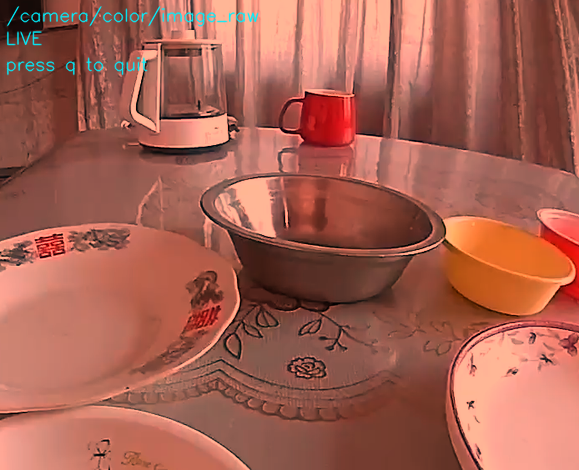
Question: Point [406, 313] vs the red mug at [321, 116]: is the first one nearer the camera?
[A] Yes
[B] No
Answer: A

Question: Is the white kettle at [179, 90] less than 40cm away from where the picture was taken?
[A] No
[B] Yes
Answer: A

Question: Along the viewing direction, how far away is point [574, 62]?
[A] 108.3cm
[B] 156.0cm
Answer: B

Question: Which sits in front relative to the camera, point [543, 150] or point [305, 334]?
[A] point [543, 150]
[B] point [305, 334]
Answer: B

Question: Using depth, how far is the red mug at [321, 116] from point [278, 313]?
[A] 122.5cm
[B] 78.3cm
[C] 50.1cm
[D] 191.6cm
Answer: C

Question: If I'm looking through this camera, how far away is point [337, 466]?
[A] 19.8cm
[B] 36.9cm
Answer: A

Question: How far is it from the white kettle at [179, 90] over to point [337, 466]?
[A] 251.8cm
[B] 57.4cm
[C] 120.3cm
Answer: B

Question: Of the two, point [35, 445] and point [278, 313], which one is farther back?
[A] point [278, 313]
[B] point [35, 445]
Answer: A

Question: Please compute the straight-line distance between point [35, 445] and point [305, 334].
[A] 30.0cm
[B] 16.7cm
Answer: B

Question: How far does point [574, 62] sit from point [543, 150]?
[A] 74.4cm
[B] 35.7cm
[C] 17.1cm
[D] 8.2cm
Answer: B

